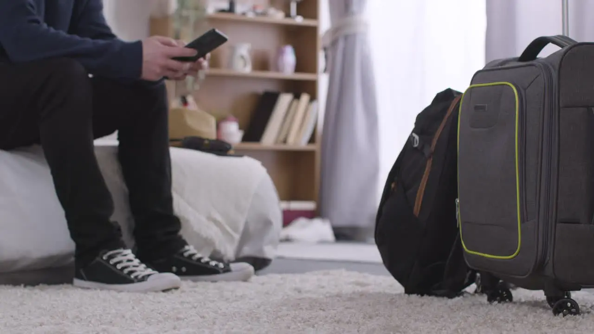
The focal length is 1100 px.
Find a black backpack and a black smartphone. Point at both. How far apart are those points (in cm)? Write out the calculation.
Black backpack: pixel (425, 206), depth ≈ 241.6 cm
Black smartphone: pixel (205, 44), depth ≈ 254.7 cm
Offset across the image ≈ 61.7 cm
Depth offset = 254.7 − 241.6 = 13.1 cm
Total distance = √(offset across the image² + depth offset²) = √(61.7² + 13.1²) = 63.1 cm
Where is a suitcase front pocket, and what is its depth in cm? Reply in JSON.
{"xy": [491, 170], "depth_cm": 225.6}
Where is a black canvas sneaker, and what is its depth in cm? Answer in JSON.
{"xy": [202, 266], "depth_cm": 268.3}
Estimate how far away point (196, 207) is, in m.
2.905
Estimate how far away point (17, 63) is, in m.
2.491
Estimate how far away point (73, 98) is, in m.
2.454
